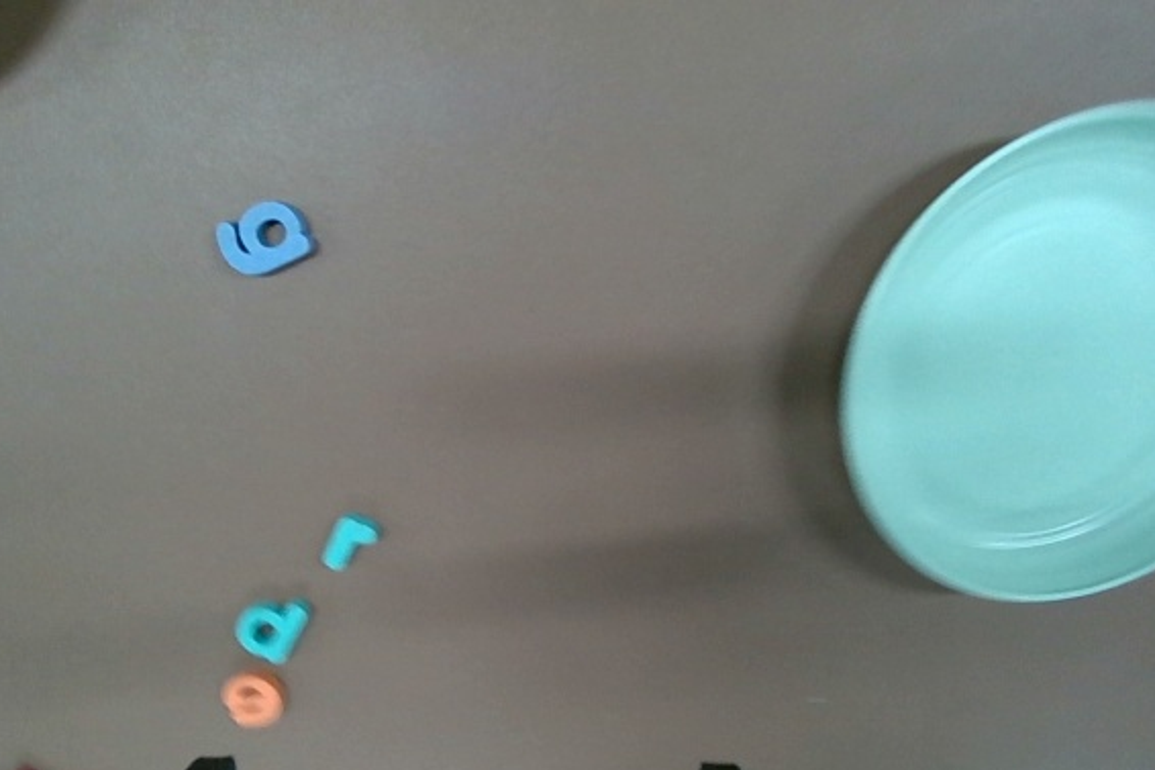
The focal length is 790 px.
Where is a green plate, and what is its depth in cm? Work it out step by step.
Location: (1009, 397)
Opposite edges: (1008, 146), (1008, 599)
Apparent size = 599 - 146 = 453 px
Real size ≈ 19.0 cm
Distance = focal length * real size / apparent size = 790 * 19.0 / 453 = 33.1 cm
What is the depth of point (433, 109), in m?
0.300
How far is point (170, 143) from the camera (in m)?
0.300
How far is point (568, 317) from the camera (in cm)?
32.6
